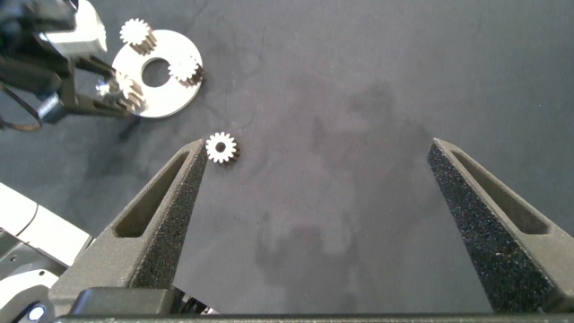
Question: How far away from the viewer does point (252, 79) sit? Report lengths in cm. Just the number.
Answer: 43.3

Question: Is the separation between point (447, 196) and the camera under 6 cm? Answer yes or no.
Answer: no

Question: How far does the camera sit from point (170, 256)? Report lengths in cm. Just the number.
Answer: 9.0

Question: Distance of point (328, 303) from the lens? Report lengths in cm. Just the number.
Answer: 37.4

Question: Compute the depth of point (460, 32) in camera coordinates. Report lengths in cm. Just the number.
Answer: 43.3

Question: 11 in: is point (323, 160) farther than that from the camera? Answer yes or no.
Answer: yes

